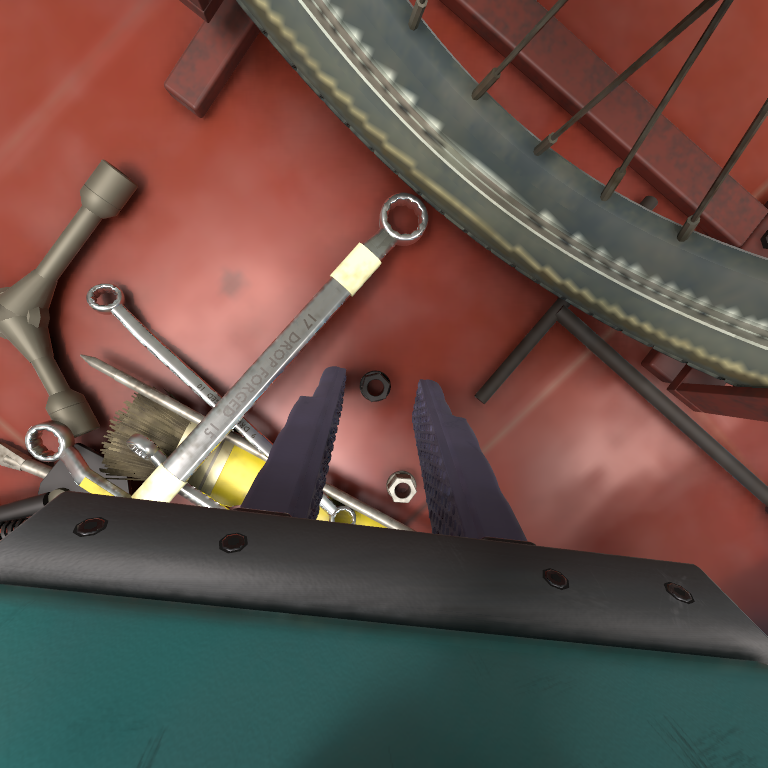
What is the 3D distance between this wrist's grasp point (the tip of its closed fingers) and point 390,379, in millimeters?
22

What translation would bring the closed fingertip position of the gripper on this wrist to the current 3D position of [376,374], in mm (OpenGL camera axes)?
(-2, 11, -10)

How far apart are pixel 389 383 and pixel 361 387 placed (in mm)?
18

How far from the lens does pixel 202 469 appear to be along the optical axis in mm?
213

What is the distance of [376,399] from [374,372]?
0.016 meters

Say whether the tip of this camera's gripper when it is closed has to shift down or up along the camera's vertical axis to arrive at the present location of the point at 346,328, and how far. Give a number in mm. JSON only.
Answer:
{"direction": "up", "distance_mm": 37}

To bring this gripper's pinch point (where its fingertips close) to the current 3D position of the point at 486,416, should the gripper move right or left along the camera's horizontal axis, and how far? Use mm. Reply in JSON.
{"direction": "right", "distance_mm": 64}

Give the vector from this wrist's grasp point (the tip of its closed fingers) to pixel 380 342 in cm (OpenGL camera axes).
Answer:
(0.0, 3.0, -1.7)

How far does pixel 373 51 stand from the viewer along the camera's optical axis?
148mm

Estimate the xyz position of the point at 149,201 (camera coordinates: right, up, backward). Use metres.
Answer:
(-0.128, 0.099, -0.210)

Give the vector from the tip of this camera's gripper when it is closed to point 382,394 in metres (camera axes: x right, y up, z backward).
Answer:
(0.001, -0.001, -0.012)

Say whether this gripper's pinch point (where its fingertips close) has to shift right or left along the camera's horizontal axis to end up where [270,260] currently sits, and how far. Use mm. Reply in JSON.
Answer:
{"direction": "left", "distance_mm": 61}

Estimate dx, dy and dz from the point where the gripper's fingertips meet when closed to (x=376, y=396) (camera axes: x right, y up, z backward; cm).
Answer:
(-0.2, -0.2, -1.2)

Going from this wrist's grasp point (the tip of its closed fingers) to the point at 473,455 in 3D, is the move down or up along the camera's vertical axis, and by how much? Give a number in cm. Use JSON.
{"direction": "down", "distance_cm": 1.9}

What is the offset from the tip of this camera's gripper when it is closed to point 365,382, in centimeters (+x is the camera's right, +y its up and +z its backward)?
(-0.8, 0.6, -1.0)

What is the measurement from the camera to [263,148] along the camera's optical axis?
21.0 cm

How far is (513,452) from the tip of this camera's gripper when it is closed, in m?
0.094

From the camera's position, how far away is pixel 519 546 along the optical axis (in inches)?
3.07

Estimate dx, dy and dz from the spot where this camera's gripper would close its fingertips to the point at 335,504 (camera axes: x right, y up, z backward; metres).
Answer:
(-0.026, -0.064, -0.016)
